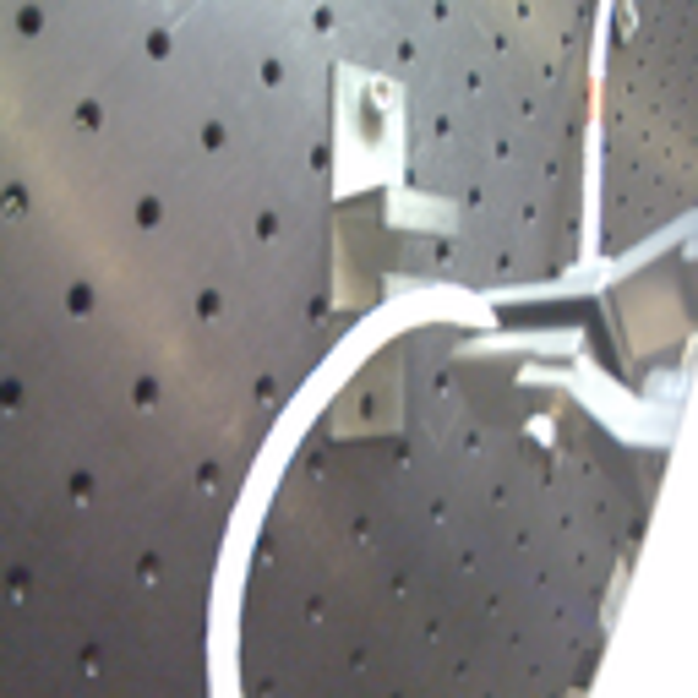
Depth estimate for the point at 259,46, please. approximately 15.2 cm
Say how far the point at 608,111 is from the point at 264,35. approximately 19.9 cm
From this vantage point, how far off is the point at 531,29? approximately 22.9 cm
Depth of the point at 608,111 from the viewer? approximately 27.0 cm
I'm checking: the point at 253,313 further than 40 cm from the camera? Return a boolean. false
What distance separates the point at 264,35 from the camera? approximately 15.3 cm
